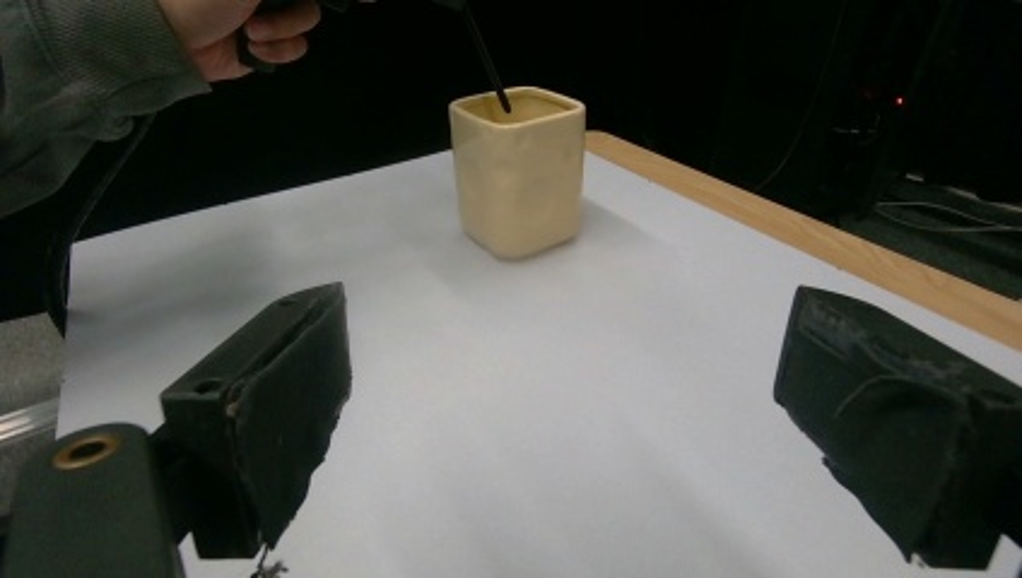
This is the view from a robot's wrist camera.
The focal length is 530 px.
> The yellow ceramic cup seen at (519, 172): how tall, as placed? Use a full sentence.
The yellow ceramic cup seen at (519, 172) rises 4.4 in from the work surface.
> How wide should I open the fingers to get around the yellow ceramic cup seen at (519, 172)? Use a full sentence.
The real-world width of the yellow ceramic cup seen at (519, 172) is close to 3.8 in.
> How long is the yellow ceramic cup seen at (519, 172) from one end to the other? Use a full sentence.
From one end to the other, the yellow ceramic cup seen at (519, 172) is roughly 5.4 in.
